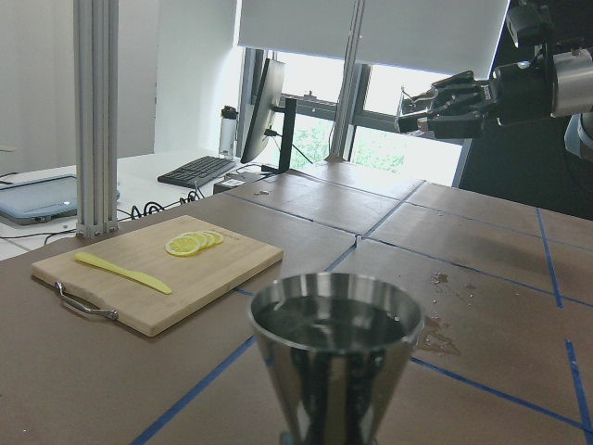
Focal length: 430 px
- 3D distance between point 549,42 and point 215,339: 542 millimeters
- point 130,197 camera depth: 1283 millimeters
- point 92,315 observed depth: 556 millimeters
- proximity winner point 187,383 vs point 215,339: Point 187,383
